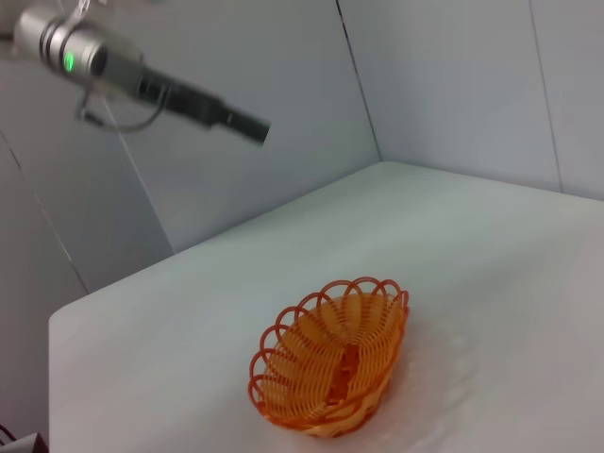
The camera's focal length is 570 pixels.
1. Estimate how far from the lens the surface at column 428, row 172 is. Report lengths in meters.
0.900
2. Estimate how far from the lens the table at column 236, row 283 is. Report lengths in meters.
0.742
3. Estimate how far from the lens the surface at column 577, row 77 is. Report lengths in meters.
0.599
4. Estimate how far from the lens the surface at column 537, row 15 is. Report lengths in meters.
0.611
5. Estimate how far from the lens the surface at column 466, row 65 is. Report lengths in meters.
0.747
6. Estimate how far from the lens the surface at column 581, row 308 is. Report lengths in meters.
0.466
